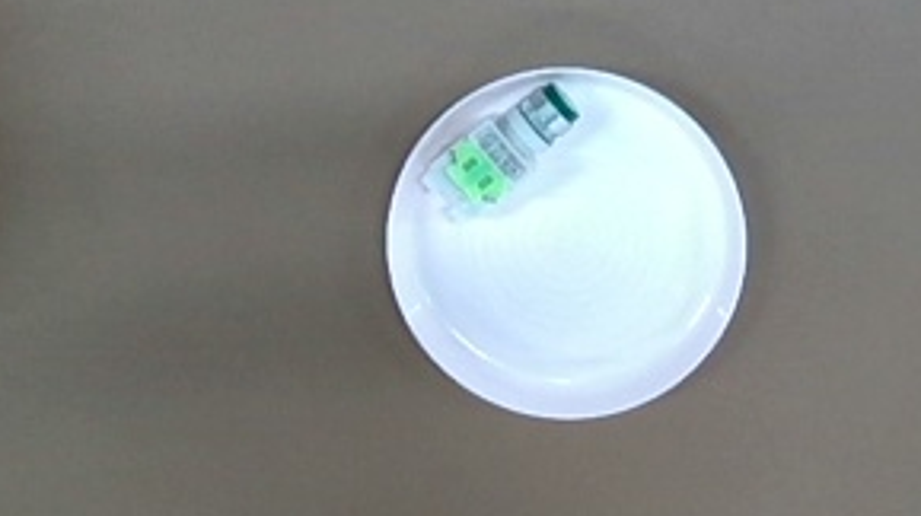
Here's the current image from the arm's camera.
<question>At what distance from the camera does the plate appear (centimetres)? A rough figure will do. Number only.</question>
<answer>65</answer>
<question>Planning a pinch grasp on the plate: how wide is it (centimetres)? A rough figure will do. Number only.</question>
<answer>18</answer>
